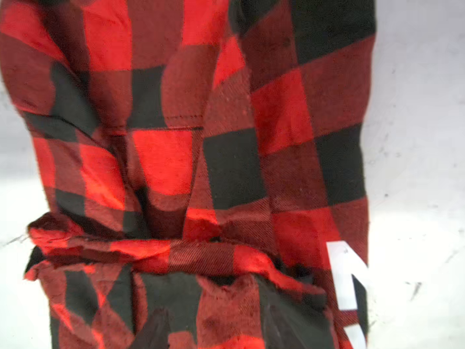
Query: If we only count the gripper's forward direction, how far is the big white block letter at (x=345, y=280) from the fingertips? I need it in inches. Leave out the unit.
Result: 1.1
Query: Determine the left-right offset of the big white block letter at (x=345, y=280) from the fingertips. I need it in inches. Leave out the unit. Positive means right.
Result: 3.0
